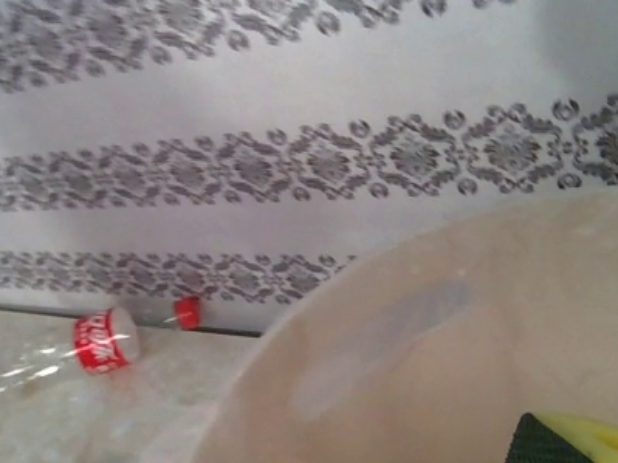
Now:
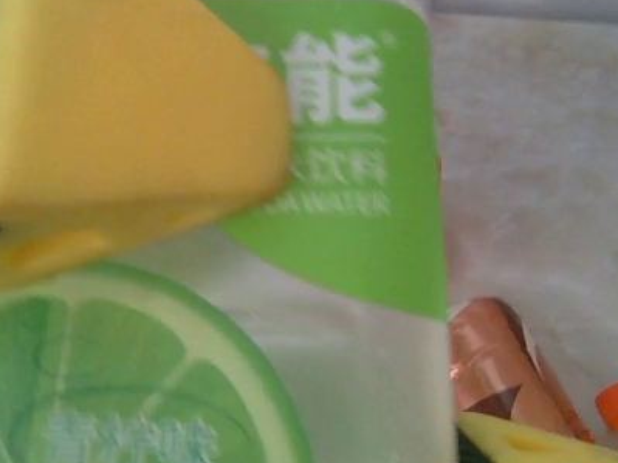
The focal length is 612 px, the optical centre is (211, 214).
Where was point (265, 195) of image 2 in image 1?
out of view
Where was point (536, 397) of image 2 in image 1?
out of view
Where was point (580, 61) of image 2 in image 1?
hidden
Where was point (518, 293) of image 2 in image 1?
out of view
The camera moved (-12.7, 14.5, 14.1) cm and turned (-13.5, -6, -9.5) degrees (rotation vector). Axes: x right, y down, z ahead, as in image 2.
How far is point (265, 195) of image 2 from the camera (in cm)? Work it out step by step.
Same point in image 1: out of view, so can't triangulate
Depth by eye ≈ 6.9 cm
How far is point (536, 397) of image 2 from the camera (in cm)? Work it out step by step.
Same point in image 1: out of view, so can't triangulate
Depth by eye ≈ 24.6 cm
